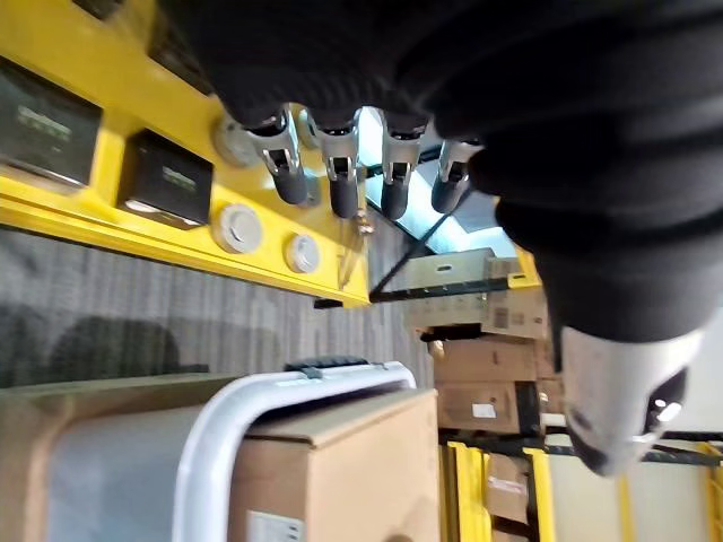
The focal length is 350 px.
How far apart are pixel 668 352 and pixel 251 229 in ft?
1.91

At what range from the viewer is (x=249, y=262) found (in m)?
0.61

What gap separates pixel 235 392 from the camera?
0.25 metres

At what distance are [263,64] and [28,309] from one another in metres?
0.64

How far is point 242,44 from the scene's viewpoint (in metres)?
0.07

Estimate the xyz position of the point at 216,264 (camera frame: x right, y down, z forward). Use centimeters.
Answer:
(-24.2, -4.2, 56.0)

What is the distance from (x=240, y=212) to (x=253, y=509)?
452 mm

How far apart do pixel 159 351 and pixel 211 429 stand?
1.674ft

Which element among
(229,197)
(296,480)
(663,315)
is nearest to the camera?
(663,315)

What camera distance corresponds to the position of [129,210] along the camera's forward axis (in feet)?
1.43

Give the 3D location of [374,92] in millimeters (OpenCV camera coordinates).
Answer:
(1, -45, 80)

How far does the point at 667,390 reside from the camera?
12.3 cm

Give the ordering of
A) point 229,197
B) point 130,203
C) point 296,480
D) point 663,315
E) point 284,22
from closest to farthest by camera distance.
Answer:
point 284,22, point 663,315, point 296,480, point 130,203, point 229,197

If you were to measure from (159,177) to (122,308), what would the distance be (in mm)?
294

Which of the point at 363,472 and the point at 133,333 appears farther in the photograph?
the point at 133,333

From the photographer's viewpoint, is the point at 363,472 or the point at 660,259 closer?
the point at 660,259

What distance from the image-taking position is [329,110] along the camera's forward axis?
91 mm

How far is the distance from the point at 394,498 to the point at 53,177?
0.47m

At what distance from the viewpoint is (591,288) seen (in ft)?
0.31

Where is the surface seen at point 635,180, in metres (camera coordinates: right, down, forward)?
(0.043, -0.018, 0.057)

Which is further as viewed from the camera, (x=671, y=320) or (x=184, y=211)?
(x=184, y=211)

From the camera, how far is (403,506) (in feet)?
1.19

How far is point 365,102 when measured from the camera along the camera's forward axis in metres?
0.09
